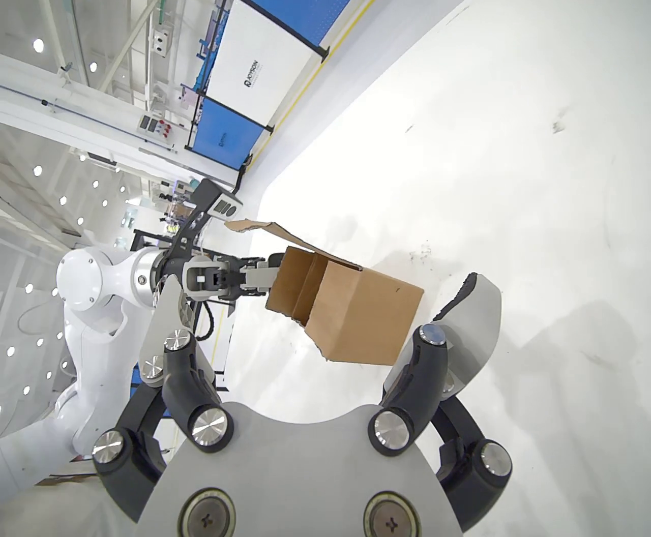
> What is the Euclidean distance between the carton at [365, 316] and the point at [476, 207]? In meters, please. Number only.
0.135
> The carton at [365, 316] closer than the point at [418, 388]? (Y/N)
N
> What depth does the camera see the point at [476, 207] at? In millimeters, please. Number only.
201
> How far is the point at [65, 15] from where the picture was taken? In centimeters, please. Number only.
277.2
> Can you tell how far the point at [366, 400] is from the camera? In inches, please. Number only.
10.0
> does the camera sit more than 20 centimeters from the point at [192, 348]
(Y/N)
N
